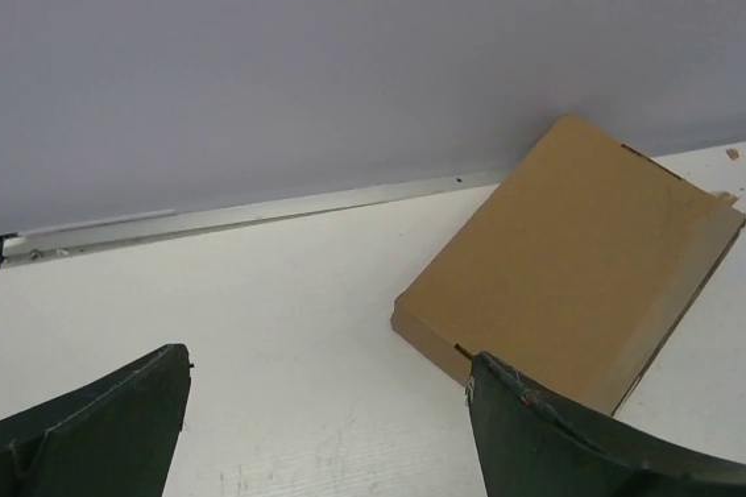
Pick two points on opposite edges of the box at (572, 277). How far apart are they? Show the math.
Physical size ≈ 18.0 cm
Endpoints: (477, 211), (663, 340)
Apparent size = √((663 − 477)² + (340 − 211)²) = 226 px
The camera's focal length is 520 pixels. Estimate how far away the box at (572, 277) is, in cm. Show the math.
Depth = focal length × physical size / apparent size = 520 × 18.0 / 226 = 41.4 cm
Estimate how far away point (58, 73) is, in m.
0.36
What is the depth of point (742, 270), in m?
0.49
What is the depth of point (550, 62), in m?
0.42
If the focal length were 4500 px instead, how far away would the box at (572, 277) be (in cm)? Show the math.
Depth = focal length × physical size / apparent size = 4500 × 18.0 / 226 = 358.4 cm
